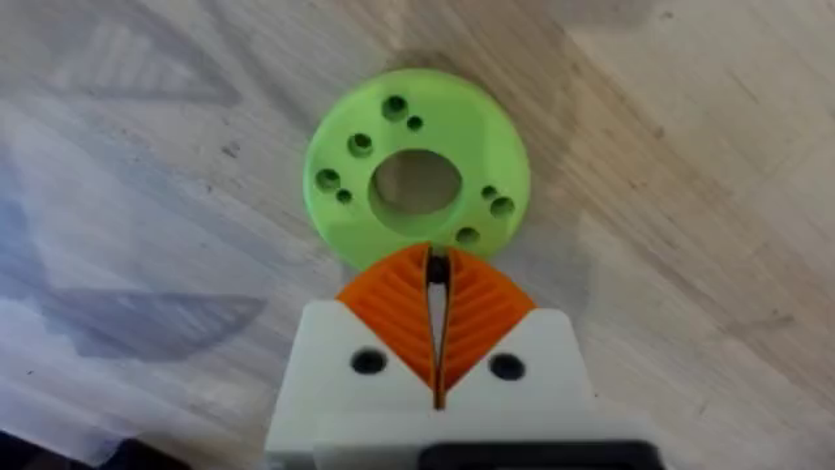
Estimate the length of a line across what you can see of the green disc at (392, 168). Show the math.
Physical span ≈ 9.1 cm
Opposite edges: (302, 178), (525, 154)
Span in the image = √((525 - 302)² + (178 - 154)²) = 224 px
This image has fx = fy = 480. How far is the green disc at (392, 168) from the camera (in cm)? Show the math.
Distance = focal length · physical span / span in the image = 480 · 9.1 / 224 = 19.5 cm
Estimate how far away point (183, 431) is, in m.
0.283
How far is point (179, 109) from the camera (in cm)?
18.9
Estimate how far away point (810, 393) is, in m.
0.271
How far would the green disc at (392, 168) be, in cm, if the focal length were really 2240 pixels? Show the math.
Distance = focal length · physical span / span in the image = 2240 · 9.1 / 224 = 91.0 cm
